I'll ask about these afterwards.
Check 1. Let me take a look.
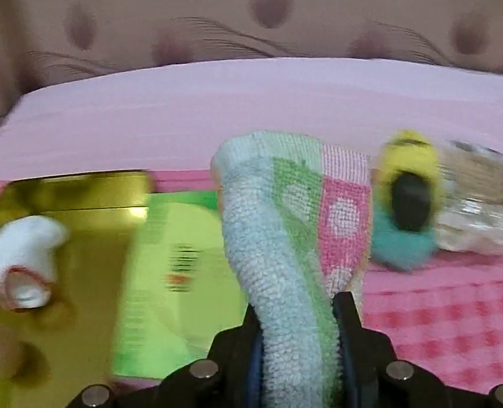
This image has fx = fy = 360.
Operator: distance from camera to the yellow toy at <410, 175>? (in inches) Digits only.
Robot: 9.6
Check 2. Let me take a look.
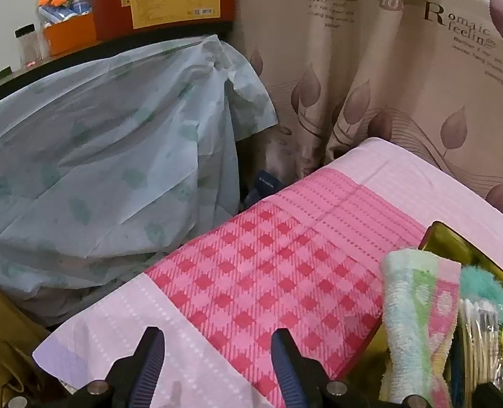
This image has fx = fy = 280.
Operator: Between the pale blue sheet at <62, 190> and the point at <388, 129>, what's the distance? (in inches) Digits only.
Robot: 26.8
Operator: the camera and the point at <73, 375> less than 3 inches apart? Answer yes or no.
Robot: no
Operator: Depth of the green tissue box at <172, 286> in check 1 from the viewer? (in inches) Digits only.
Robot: 7.4
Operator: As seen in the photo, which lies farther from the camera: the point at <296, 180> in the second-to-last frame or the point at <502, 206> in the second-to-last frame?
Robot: point at <502, 206> in the second-to-last frame
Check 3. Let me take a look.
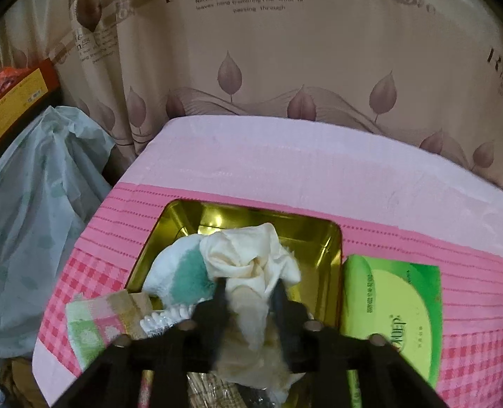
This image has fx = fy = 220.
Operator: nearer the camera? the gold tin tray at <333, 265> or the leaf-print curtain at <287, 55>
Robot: gold tin tray
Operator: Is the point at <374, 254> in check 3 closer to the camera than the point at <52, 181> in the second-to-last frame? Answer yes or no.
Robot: yes
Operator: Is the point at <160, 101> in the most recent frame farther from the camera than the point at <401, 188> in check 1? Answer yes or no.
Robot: yes
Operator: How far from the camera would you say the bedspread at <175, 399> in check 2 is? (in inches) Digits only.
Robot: 5.9
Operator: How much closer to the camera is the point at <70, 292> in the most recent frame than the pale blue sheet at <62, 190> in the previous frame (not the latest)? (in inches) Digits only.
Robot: 12.1
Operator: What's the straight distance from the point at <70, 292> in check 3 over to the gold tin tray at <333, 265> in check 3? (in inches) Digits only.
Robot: 12.3
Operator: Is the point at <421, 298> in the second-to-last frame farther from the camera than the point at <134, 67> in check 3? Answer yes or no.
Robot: no
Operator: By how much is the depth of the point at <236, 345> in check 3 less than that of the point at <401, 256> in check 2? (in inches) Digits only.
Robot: 2.2
